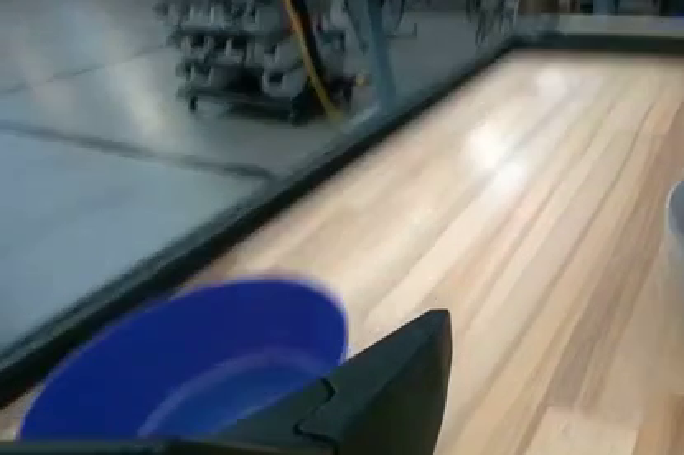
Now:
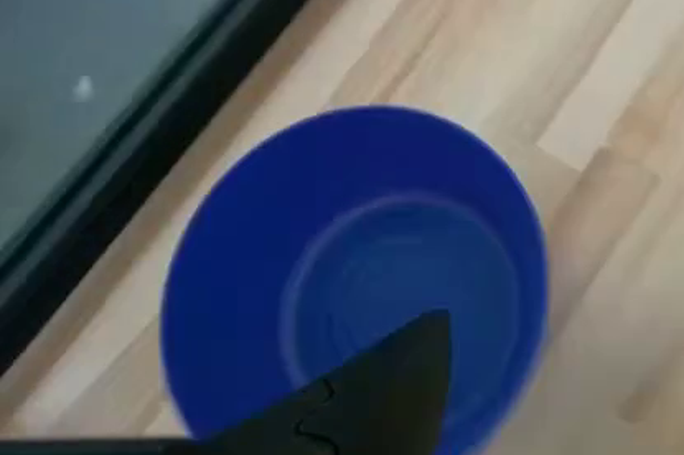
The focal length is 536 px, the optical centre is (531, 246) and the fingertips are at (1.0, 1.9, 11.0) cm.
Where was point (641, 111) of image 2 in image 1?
[437, 295]
